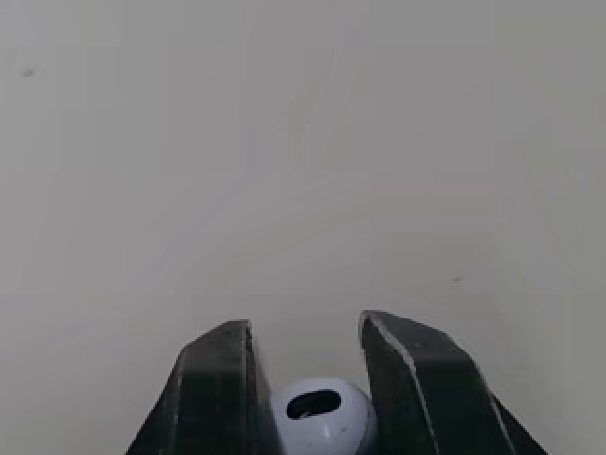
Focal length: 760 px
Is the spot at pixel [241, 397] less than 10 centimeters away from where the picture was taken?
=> yes
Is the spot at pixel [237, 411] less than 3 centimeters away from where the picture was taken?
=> no
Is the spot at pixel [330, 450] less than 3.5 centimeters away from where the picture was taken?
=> no
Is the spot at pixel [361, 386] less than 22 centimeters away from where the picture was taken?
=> yes
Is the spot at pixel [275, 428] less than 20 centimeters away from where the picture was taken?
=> yes
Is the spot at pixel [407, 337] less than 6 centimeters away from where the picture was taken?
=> no
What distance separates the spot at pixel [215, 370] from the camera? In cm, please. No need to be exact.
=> 8
